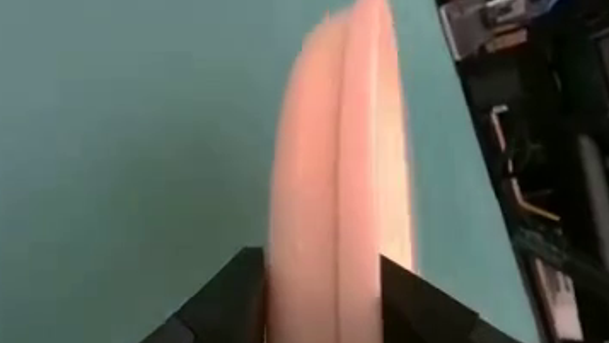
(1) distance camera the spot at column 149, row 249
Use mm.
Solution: 191 millimetres
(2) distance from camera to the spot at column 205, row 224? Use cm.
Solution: 21.8 centimetres
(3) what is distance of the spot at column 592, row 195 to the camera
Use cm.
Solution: 80.7 centimetres
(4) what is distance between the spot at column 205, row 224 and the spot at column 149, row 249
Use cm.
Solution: 3.2 centimetres
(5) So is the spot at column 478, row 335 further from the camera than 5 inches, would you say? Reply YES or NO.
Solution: NO
